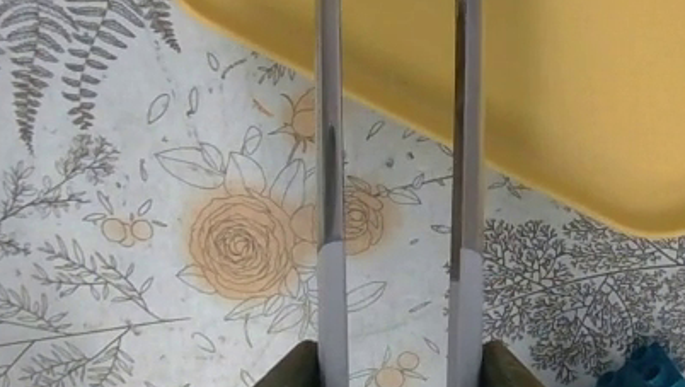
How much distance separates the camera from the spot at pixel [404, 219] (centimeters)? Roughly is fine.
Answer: 27 cm.
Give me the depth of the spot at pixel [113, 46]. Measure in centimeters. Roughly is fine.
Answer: 27 cm.
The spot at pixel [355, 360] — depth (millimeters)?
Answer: 287 mm.
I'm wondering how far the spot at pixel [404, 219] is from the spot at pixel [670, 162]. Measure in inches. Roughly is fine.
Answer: 4 in.
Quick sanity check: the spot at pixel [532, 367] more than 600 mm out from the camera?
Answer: No.
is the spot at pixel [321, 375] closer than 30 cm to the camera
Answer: Yes.
